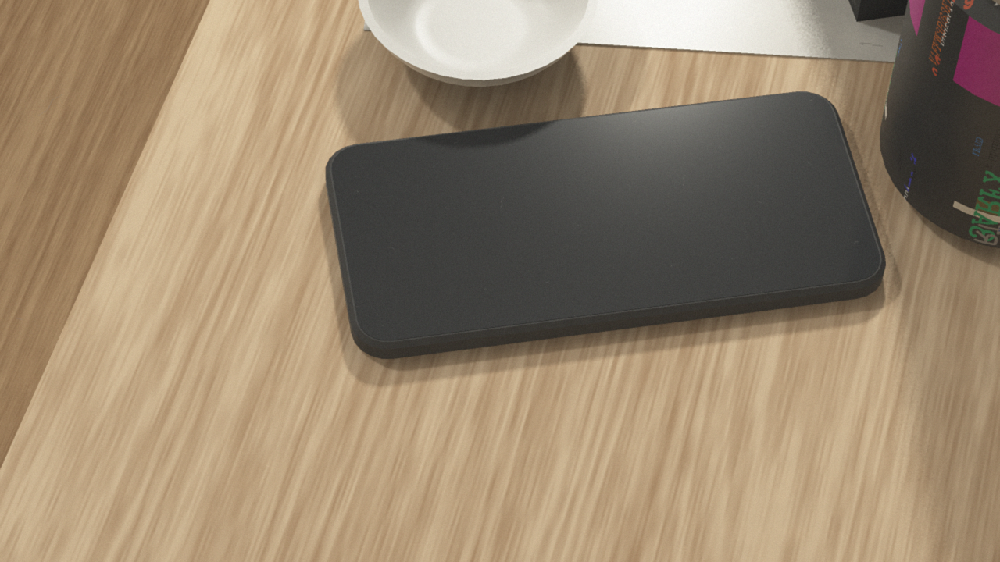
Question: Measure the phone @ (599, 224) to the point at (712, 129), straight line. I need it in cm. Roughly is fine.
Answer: 5 centimeters

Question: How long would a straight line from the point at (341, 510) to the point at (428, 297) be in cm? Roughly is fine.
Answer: 7 centimeters

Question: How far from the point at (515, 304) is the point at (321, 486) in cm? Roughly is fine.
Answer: 8 centimeters

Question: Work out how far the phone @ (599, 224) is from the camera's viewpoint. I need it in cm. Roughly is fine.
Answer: 77 centimeters

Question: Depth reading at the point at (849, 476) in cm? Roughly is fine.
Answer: 73 centimeters

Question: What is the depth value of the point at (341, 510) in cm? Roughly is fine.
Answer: 72 centimeters

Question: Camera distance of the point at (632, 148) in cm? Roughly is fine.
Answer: 79 centimeters

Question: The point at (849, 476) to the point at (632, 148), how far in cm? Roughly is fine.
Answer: 13 centimeters

